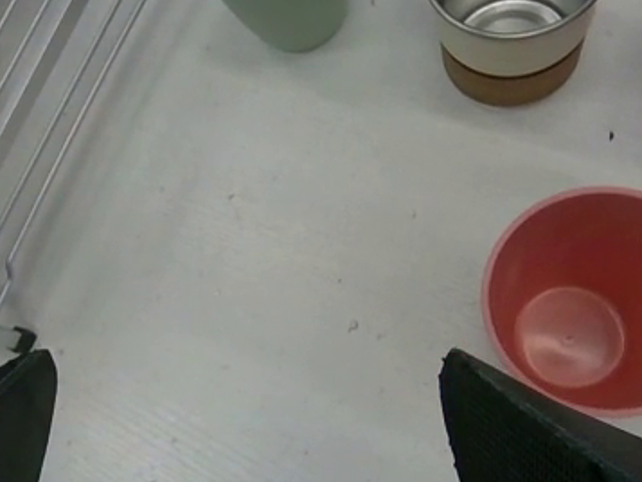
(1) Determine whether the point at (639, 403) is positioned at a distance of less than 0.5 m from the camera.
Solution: Yes
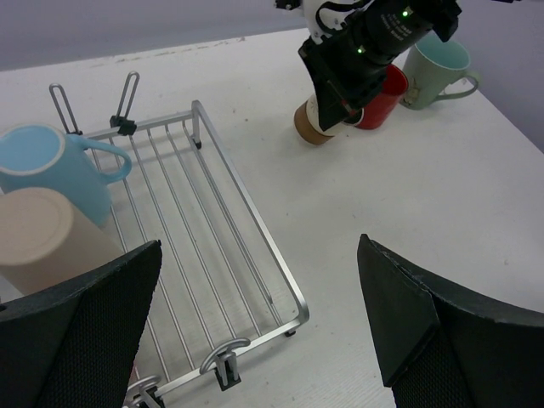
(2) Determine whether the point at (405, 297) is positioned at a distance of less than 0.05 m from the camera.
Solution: No
